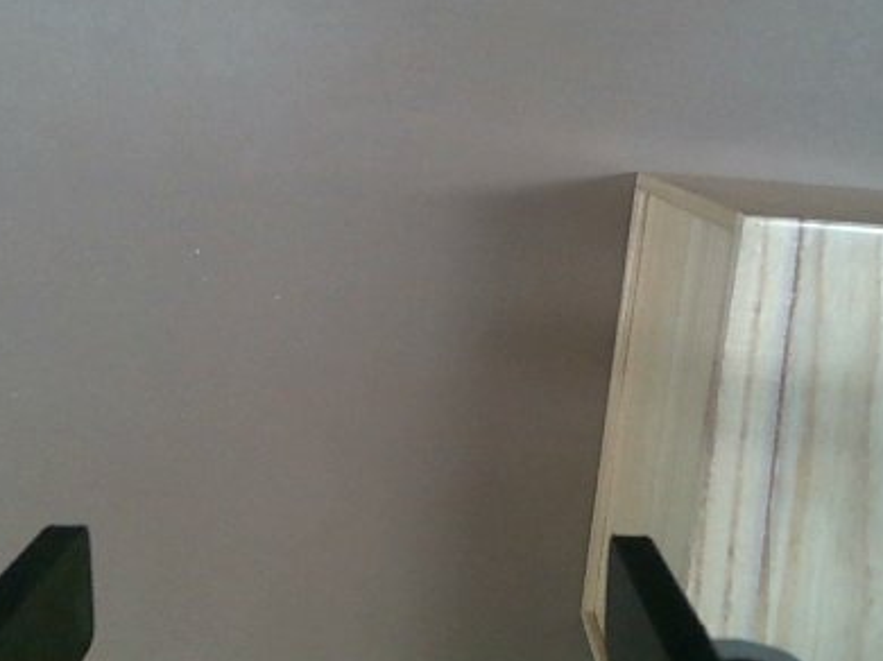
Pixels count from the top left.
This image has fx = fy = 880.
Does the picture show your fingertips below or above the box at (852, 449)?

below

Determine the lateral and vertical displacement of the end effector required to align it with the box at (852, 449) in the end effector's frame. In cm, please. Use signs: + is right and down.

23.1, 5.8

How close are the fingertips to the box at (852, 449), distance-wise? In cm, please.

35.6

